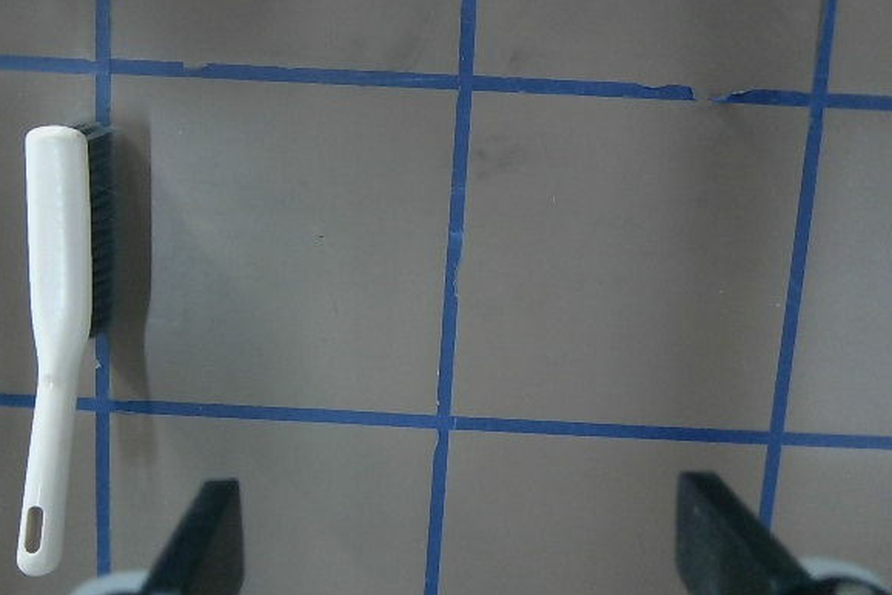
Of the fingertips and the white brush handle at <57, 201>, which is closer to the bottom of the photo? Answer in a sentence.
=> The fingertips are closer to the bottom edge than the white brush handle at <57, 201>.
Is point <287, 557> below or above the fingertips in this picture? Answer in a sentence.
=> In the picture, point <287, 557> is below the fingertips.
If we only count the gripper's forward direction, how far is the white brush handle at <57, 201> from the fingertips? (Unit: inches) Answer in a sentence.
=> Measured along the approach axis, the fingertips are short of the white brush handle at <57, 201> by 11.1 in.
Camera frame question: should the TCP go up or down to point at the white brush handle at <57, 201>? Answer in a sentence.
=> For the jaws to point directly at the white brush handle at <57, 201>, the camera frame direction is up.
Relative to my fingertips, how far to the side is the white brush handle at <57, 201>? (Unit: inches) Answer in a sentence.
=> The left/right gap between the gripper fingers and the white brush handle at <57, 201> measures 8.8 in to the left.
